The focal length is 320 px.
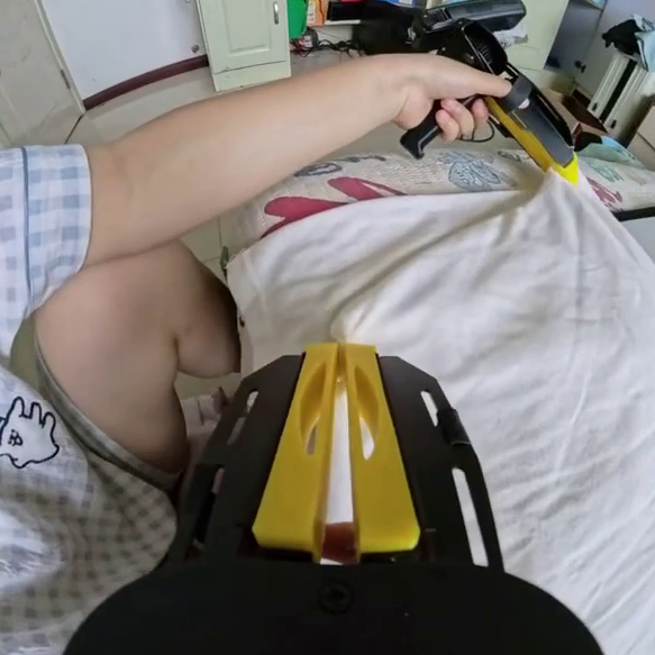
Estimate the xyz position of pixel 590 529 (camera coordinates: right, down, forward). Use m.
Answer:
(0.138, 0.103, 0.109)

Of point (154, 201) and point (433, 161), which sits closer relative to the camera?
point (154, 201)

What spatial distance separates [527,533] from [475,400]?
7.4cm

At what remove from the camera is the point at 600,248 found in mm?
177

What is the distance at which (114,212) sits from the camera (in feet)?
0.554

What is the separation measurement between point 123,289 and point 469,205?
0.844 feet

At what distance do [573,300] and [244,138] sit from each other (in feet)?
0.757

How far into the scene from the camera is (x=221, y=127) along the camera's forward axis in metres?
0.173

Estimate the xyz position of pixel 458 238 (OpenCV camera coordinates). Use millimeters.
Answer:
(82, -56, 184)

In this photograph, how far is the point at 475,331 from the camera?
0.159 meters

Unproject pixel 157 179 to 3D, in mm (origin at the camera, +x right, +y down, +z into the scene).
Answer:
(-107, -94, 173)

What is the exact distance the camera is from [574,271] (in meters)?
0.173

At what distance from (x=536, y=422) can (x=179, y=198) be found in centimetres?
24.9

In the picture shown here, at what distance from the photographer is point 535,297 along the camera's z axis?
166 mm

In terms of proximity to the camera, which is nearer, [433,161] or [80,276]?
[80,276]

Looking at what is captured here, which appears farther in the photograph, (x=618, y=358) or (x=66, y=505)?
(x=66, y=505)

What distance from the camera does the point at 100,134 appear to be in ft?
4.550

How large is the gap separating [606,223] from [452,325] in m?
0.180

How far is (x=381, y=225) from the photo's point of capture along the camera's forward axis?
198 mm

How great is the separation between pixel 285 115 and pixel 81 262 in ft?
0.538

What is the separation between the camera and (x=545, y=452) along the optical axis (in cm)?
13.2
